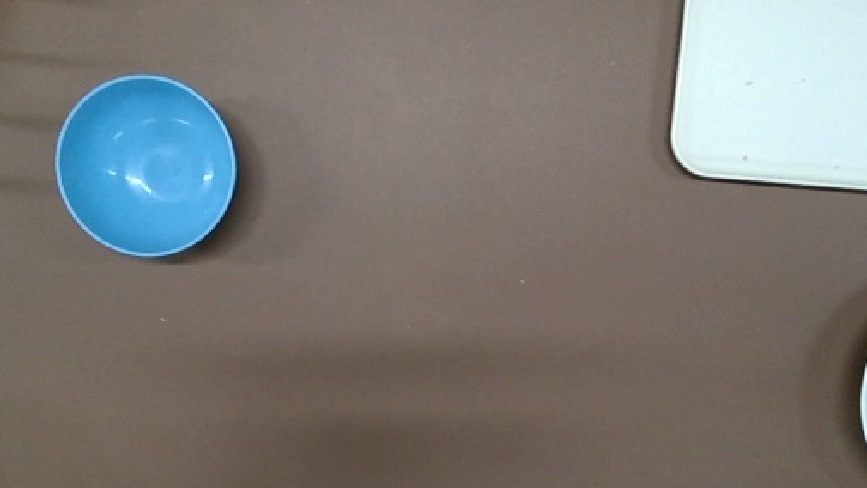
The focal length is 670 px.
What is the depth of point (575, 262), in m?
0.555
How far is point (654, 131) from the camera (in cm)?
54.5
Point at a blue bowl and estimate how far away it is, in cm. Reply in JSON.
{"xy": [145, 153], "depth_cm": 53.3}
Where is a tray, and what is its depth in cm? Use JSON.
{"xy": [819, 55], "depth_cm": 54.1}
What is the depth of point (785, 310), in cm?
56.0
